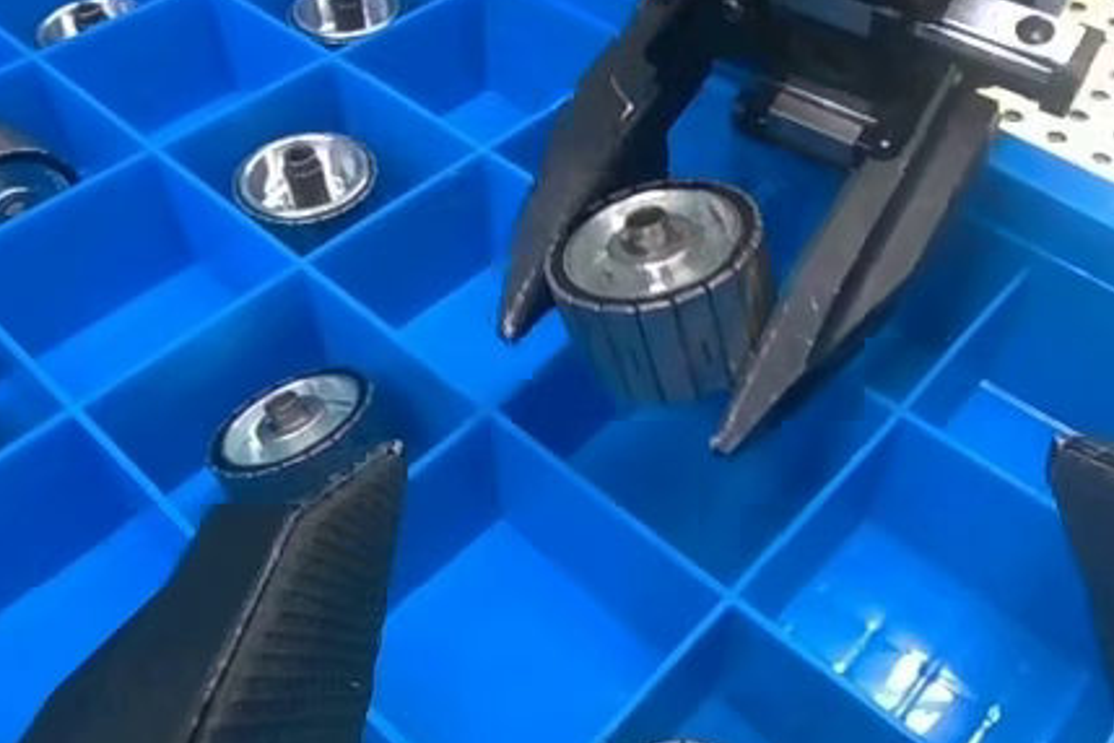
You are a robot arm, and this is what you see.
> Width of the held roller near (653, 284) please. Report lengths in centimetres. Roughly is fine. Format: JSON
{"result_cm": 3}
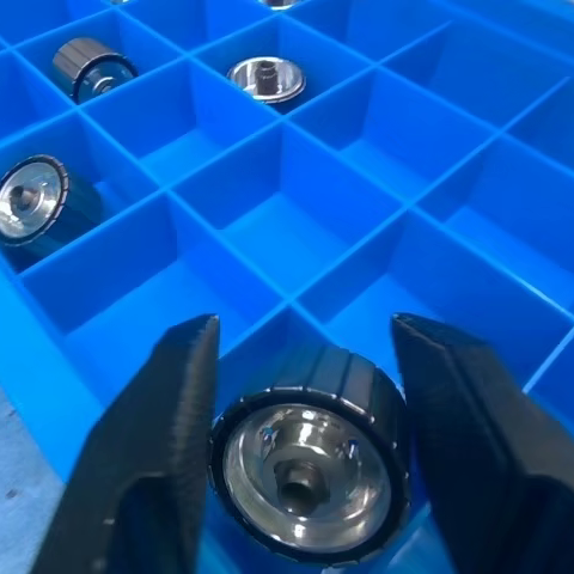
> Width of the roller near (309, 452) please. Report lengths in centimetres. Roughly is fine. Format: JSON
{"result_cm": 4}
